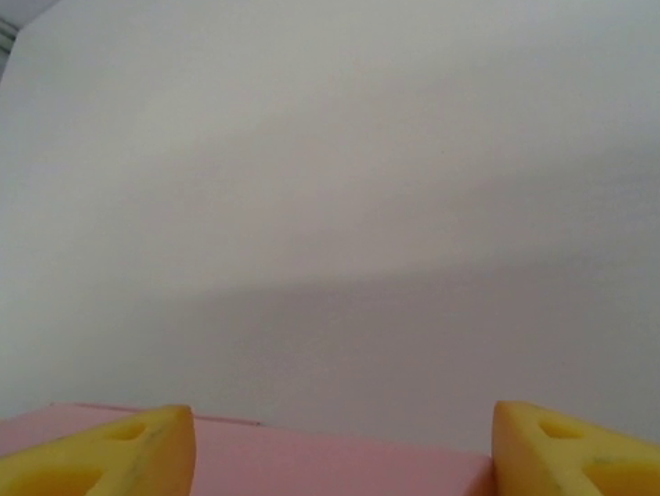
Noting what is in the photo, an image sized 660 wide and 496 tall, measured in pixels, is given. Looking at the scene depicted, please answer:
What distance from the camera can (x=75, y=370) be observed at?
1.159ft

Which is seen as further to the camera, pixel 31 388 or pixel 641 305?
pixel 31 388

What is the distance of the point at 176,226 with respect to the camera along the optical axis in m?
0.340

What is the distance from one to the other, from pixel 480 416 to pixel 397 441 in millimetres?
35

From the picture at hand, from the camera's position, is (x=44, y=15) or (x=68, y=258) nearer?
(x=68, y=258)

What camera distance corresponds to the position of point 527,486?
3.14 inches

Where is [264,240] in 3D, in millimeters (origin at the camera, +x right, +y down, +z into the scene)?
(-34, -4, 288)

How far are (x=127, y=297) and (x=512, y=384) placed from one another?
0.246 metres

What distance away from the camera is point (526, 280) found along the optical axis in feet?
0.655

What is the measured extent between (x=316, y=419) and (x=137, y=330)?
145 mm

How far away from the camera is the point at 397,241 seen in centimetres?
23.9

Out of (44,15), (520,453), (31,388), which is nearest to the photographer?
(520,453)

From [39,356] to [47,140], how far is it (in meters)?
0.222

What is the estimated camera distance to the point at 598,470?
0.071 m

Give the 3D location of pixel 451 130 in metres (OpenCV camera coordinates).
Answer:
(0.055, -0.053, 0.240)

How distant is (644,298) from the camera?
0.175 m

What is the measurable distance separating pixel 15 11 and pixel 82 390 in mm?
573

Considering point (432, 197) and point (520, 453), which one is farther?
point (432, 197)

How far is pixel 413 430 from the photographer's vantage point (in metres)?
0.208

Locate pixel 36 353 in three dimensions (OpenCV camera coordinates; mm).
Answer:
(-207, 75, 388)

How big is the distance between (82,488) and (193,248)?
256 mm

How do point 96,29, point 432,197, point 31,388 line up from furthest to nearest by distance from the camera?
point 96,29
point 31,388
point 432,197

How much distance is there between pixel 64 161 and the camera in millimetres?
467
